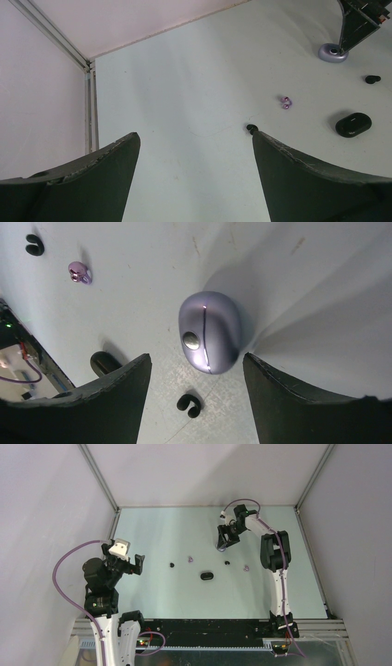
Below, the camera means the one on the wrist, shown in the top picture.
<question>Whether the black charging case @ (354,124) is to the gripper's right.</question>
<answer>Yes.</answer>
<question>Is the lilac earbud @ (286,102) left or right of the gripper, and by how much in centimeters? Round it. Write numbers in words.</question>
<answer>Right by twenty-one centimetres.</answer>
<question>Question for the scene: gripper goes 6 centimetres ahead in its facing direction — is the black charging case @ (354,124) still beyond it?</question>
<answer>Yes.</answer>
<question>How far should I advance the hand so its fingertips are level with the lilac earbud @ (286,102) in centimeters? Round it. Write numbers in words.</question>
<answer>Twenty-three centimetres.</answer>
